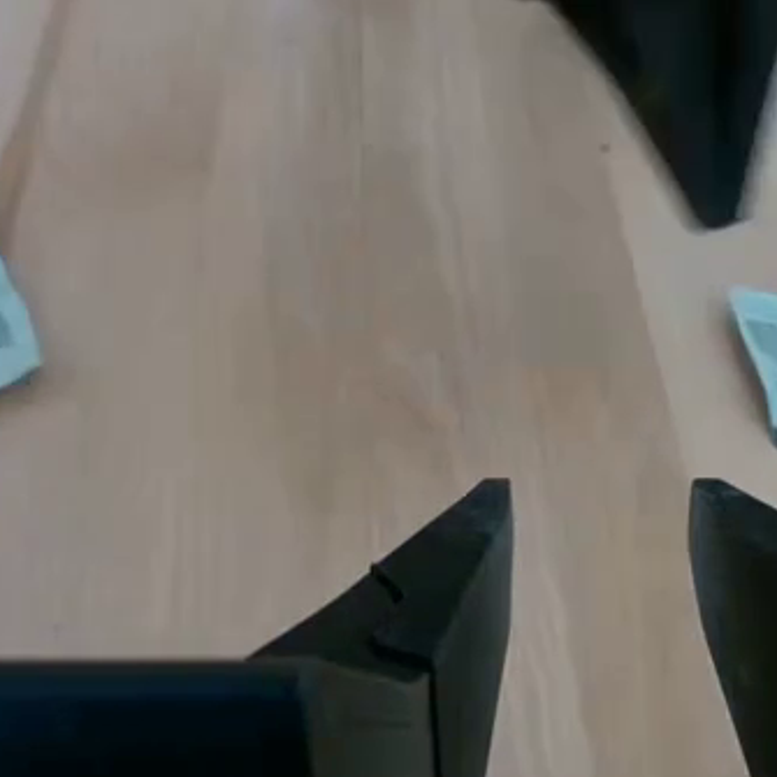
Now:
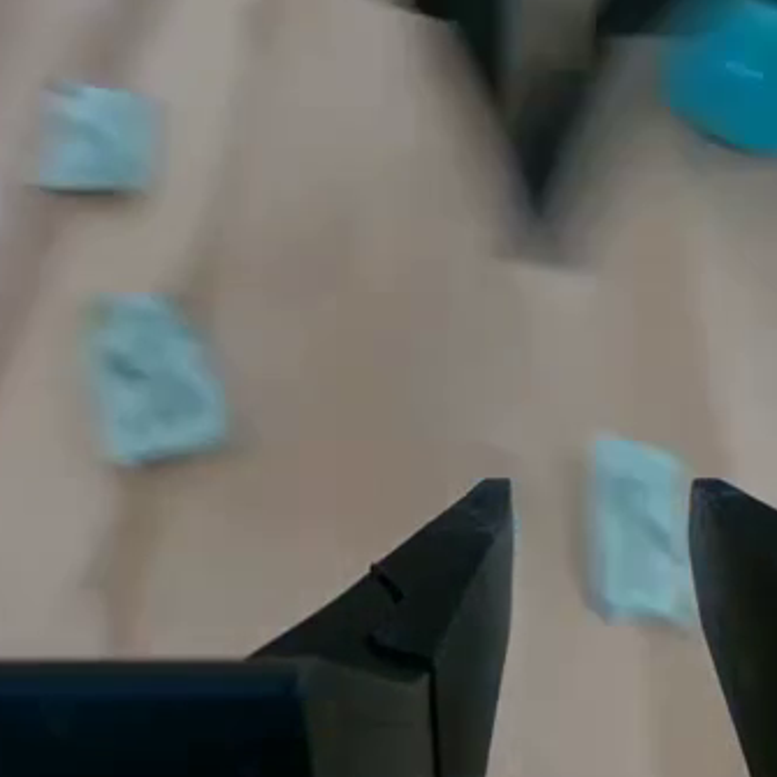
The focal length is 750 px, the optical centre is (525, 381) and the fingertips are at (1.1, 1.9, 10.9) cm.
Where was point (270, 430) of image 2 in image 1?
[101, 362]
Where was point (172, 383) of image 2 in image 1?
out of view
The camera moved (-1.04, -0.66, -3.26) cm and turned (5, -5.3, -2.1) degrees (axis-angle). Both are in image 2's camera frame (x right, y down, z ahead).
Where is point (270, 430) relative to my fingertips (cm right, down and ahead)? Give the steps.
In image 1: (101, 362)
Lens distortion: small
Corrected for the turn = (101, 362) rotated by (-5, 5.3, 2.1) degrees = (188, 413)
Disparity in x = 188 - 270 = -82 px
Pixels from centre = 188 - 525 = -337 px
Depth = (focal length * move right - pixels from centre * move ahead) / disparity = (750 * (-1.04) - (-337) * (-3.26)) / (-82) = (-780 - 1098.62) / (-82) = -1878.62 / (-82) = 22.9 cm
Right of the camera = (x - centre x) * depth / focal length = (270 - 525) * 22.9 / 750 = -7.8 cm
Down from the camera = (y - centre y) * depth / focal length = (430 - 381) * 22.9 / 750 = 1.5 cm
Offset = (right, down, depth) - fingertips = (-7.8, 1.5, 22.9) - (1.1, 1.9, 10.9) = (-8.9, -0.4, 12.0) cm
Would closing now pinch that exact spot? no
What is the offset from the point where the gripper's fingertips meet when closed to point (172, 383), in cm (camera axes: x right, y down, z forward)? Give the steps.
In image 1: out of view, so can't triangulate
Depth by eye: about 21.7 cm
Right of the camera = (x - centre x) * depth / focal length = (172 - 525) * 21.7 / 750 = -10.2 cm
Down from the camera = (y - centre y) * depth / focal length = (383 - 381) * 21.7 / 750 = 0.1 cm
Offset = (right, down, depth) - fingertips = (-10.2, 0.1, 21.7) - (1.1, 1.9, 10.9) = (-11.3, -1.8, 10.8) cm
Would closing now pinch that exact spot? no
